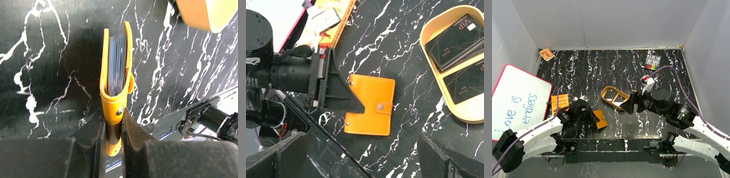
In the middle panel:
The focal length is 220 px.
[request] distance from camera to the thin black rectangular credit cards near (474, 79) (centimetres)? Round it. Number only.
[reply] 35
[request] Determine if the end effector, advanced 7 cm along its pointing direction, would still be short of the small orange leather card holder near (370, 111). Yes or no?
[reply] yes
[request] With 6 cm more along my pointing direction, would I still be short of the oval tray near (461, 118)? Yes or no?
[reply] yes
